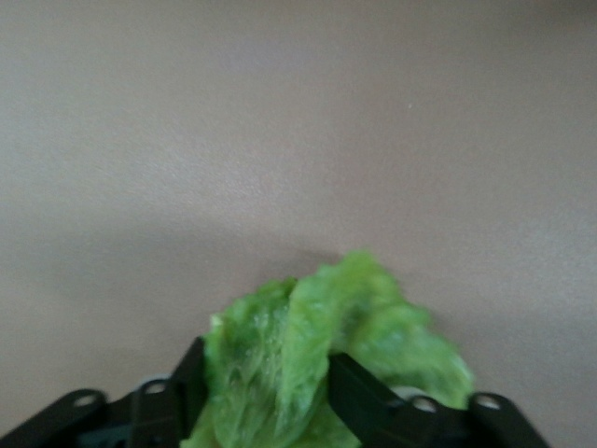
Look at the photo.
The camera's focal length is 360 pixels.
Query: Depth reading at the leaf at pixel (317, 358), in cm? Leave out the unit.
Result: 12.0
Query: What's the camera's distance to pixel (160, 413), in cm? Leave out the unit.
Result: 9.9
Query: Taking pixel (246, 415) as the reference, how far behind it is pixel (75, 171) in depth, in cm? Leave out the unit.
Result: 5.2
